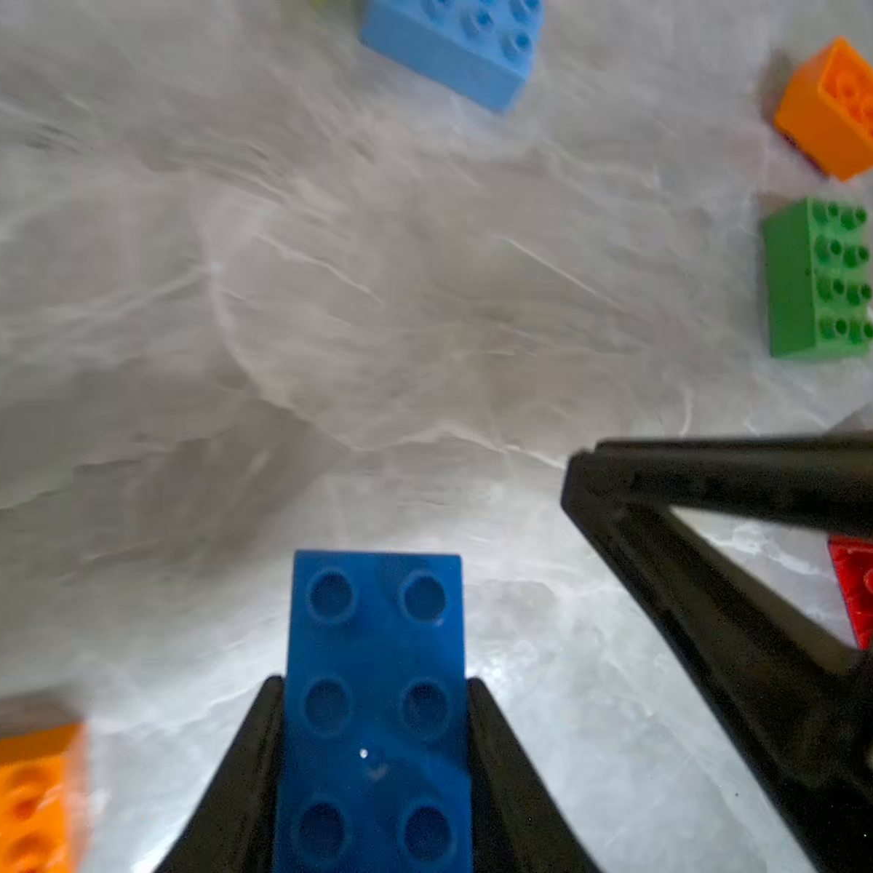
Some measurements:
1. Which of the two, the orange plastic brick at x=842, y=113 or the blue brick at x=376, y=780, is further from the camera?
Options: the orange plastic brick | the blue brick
the orange plastic brick
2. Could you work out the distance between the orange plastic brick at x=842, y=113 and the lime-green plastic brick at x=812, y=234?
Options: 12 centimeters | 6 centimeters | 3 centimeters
6 centimeters
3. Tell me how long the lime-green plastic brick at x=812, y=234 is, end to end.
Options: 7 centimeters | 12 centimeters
7 centimeters
